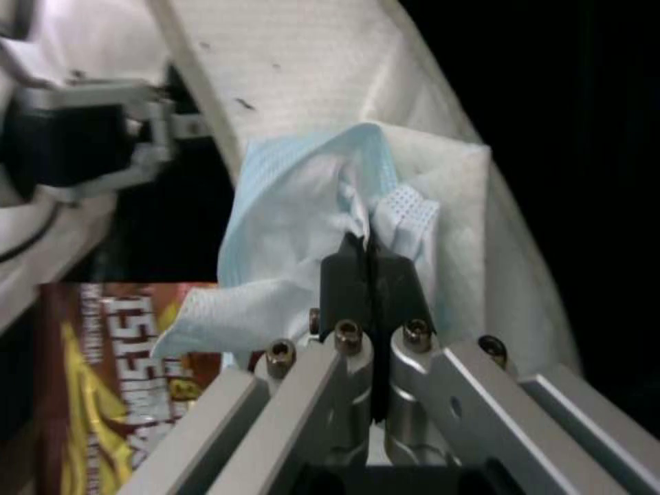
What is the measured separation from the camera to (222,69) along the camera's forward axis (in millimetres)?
166

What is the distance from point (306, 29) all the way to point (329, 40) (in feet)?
0.041

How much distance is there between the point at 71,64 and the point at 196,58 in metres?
0.412

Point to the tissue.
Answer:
(309, 206)

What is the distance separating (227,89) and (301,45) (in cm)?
4.1

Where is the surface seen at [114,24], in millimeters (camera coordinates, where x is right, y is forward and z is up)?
(-300, 460, 233)

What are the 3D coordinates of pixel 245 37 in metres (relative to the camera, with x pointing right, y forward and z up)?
(-0.042, 0.166, 0.079)

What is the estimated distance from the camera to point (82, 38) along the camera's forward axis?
0.449 m

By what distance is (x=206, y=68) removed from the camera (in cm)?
16.6

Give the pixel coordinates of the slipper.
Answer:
[331, 75]

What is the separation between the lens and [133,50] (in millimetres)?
472

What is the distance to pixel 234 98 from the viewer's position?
166 millimetres

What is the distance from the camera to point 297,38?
0.168 m

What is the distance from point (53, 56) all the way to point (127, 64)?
0.275 ft

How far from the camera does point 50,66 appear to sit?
1.430ft

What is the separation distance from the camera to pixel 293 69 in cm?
16.7
